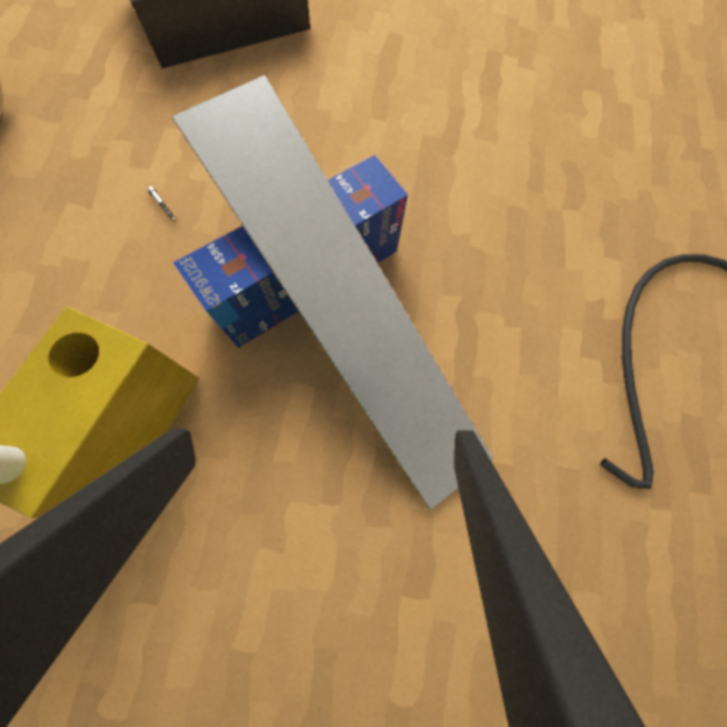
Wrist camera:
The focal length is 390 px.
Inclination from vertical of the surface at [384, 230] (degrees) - 0 deg
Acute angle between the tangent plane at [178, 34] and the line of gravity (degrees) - 0 deg
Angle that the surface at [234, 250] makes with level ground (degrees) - 0 deg
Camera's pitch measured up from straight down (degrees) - 17 deg
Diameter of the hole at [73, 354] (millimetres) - 23 millimetres
